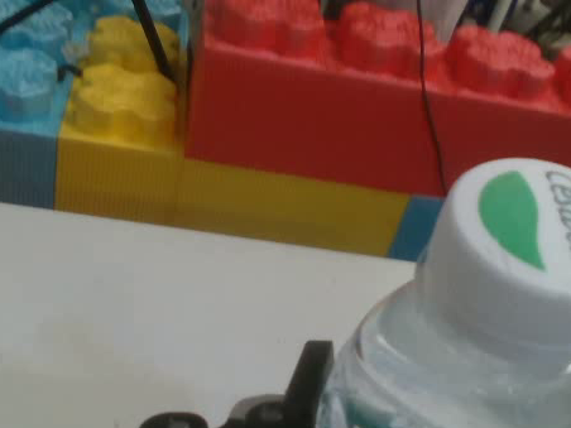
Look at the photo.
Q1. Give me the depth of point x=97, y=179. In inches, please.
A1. 38.0 inches

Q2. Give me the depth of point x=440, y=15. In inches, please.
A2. 40.9 inches

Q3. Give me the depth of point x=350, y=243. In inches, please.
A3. 41.8 inches

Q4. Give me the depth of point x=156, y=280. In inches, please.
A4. 24.8 inches

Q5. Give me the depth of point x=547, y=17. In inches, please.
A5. 97.2 inches

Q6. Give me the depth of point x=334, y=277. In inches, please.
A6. 27.0 inches

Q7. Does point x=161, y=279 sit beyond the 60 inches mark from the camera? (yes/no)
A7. No

